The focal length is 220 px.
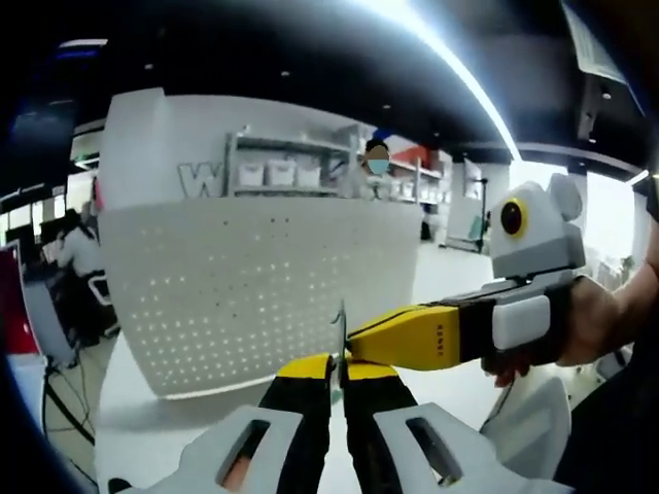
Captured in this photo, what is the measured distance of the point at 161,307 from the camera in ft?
0.852

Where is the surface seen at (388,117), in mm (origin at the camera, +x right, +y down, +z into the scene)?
(937, -2235, 3083)

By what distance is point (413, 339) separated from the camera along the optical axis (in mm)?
81

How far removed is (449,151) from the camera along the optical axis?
165.86 inches

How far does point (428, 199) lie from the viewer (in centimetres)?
417.7

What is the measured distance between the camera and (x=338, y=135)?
3.001m

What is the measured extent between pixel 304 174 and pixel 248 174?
61.9 cm

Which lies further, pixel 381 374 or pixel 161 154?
pixel 161 154

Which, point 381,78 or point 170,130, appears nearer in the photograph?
point 170,130

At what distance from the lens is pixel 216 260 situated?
0.305 meters

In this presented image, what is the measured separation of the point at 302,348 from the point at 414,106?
3.562 meters

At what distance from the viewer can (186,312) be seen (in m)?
0.288

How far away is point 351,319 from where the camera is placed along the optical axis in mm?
505

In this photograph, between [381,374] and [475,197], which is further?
[475,197]

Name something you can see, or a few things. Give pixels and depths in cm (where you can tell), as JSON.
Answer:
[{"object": "white table", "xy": [154, 432]}, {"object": "curved white perforated panel", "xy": [237, 288], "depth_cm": 33.3}]

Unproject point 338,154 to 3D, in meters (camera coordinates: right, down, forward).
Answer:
(0.084, -1.414, 2.984)

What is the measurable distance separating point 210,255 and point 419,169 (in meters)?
3.900

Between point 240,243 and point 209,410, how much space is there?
33.2 centimetres
